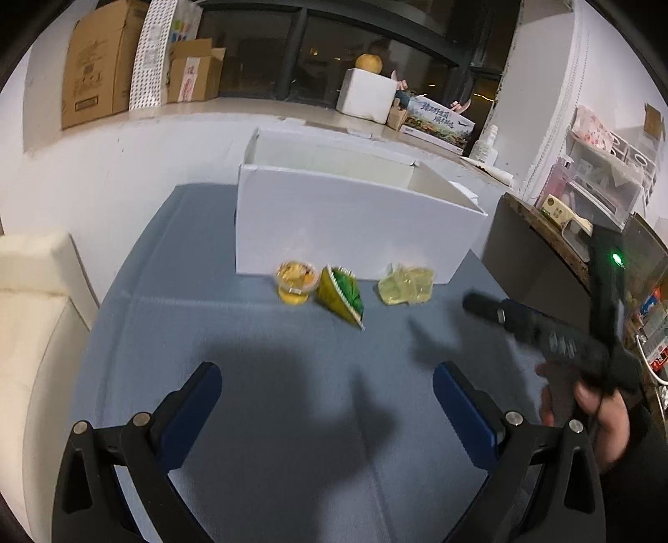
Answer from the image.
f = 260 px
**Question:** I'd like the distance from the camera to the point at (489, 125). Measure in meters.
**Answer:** 0.674 m

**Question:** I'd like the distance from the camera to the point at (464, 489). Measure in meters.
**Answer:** 0.145 m

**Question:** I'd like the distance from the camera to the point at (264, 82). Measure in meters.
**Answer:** 0.719 m

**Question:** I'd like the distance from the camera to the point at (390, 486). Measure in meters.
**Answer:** 0.146 m

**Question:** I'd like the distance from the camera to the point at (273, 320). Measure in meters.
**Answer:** 0.233 m

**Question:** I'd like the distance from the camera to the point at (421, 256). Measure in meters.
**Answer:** 0.293 m

